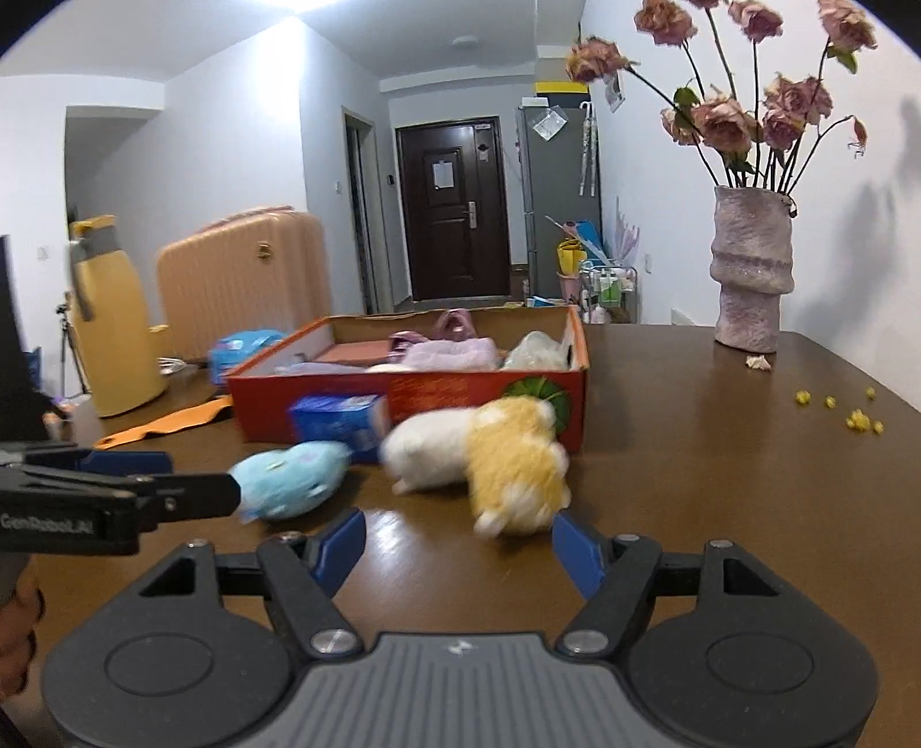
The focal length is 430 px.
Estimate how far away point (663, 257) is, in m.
1.467
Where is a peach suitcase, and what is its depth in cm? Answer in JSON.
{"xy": [254, 271], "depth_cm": 56.7}
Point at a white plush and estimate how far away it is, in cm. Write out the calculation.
Position in the image: (423, 453)
Edge pixels: (424, 413), (437, 486)
Span in pixels = √((437 − 424)² + (486 − 413)²) = 74 px
True span ≈ 5.1 cm
Distance = focal length × true span ÷ span in pixels = 430 × 5.1 ÷ 74 = 29.6 cm
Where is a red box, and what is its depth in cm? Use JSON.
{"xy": [263, 396], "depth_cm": 35.1}
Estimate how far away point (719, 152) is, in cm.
40.4
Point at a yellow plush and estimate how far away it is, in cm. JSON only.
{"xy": [516, 468], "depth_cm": 22.9}
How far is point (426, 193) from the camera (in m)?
4.244
